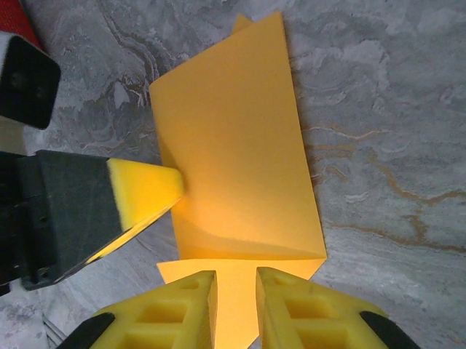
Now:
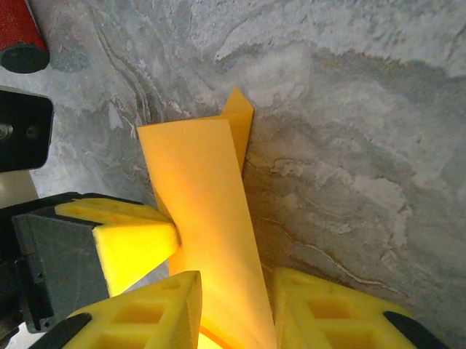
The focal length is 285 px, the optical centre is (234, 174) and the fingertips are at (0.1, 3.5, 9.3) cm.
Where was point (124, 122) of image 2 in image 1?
[131, 94]
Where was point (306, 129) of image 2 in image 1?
[301, 28]
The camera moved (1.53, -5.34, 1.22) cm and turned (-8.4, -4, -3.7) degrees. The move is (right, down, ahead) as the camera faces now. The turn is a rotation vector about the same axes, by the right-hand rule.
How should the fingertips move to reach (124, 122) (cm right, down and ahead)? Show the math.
In image 1: (131, 94)
Lens distortion: small
Corrected for the turn = (131, 94) rotated by (8.4, 4, 3.7) degrees = (155, 43)
Shift in y = 43 − 122 = -79 px
Pixels from centre = 43 − 174 = -131 px
Depth = (focal length × move down − pixels from centre × move ahead) / shift = (285 × (-5.34) − (-131) × 1.22) / (-79) = (-1521.9 − (-159.82)) / (-79) = -1362.08 / (-79) = 17.2 cm
Right of the camera = (x − centre x) × depth / focal length = (124 − 234) × 17.2 / 285 = -6.6 cm
Down from the camera = (y − centre y) × depth / focal length = (122 − 174) × 17.2 / 285 = -3.1 cm
Offset = (right, down, depth) − fingertips = (-6.6, -3.1, 17.2) − (0.1, 3.5, 9.3) = (-6.7, -6.6, 7.9) cm
Would the fingertips close on that exact spot? no
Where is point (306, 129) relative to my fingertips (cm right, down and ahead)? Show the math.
In image 1: (301, 28)
Lens distortion: small
Corrected for the turn = (301, 28) rotated by (8.4, 4, 3.7) degrees = (342, -27)
Shift in y = -27 − 129 = -156 px
Pixels from centre = -27 − 174 = -201 px
Depth = (focal length × move down − pixels from centre × move ahead) / shift = (285 × (-5.34) − (-201) × 1.22) / (-156) = (-1521.9 − (-245.22)) / (-156) = -1276.68 / (-156) = 8.2 cm
Right of the camera = (x − centre x) × depth / focal length = (306 − 234) × 8.2 / 285 = 2.1 cm
Down from the camera = (y − centre y) × depth / focal length = (129 − 174) × 8.2 / 285 = -1.3 cm
Offset = (right, down, depth) − fingertips = (2.1, -1.3, 8.2) − (0.1, 3.5, 9.3) = (2.0, -4.8, -1.1) cm
Would the fingertips close on that exact spot? no
